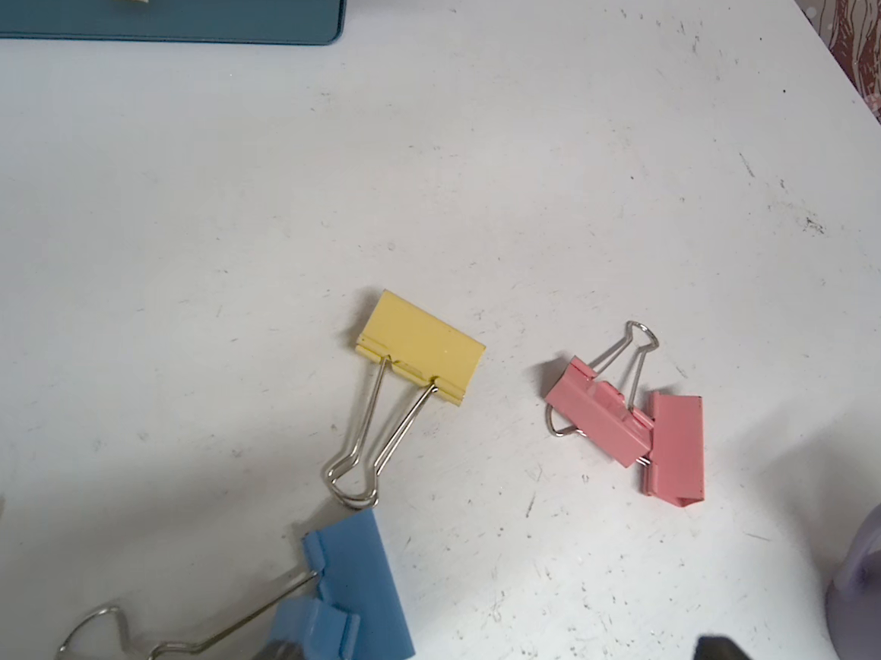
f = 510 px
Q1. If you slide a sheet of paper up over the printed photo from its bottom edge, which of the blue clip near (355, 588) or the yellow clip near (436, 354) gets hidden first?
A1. the blue clip

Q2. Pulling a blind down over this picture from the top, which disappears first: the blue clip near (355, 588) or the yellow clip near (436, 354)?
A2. the yellow clip

